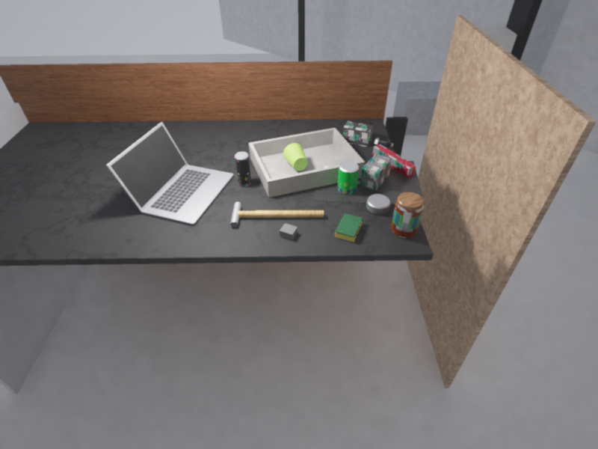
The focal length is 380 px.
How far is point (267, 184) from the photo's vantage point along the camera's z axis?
4.740ft

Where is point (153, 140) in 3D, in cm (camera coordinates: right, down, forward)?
(-56.2, -32.5, 147.8)

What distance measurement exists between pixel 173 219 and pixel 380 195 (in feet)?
2.50

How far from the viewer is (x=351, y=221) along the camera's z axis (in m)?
1.33

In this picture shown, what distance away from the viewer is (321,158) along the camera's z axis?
167.5cm

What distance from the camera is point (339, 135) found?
5.518 ft

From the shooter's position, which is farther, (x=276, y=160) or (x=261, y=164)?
(x=276, y=160)

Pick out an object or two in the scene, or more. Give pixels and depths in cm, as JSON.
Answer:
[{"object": "sponge", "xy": [348, 227], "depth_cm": 130.4}, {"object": "laptop", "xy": [166, 179], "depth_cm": 151.6}, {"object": "block", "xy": [288, 231], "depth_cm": 129.4}, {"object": "can", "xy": [243, 168], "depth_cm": 146.8}]

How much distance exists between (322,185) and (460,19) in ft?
3.08

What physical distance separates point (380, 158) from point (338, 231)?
0.42 metres

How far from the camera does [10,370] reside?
1.81 meters

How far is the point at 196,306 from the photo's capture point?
2230 mm

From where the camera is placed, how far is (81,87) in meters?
1.84

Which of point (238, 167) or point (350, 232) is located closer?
point (350, 232)

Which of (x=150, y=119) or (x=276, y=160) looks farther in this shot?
(x=150, y=119)

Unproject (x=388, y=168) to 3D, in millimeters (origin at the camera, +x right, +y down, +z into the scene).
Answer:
(359, -224, 1534)

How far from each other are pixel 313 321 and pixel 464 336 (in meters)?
0.81

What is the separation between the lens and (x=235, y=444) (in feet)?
5.52
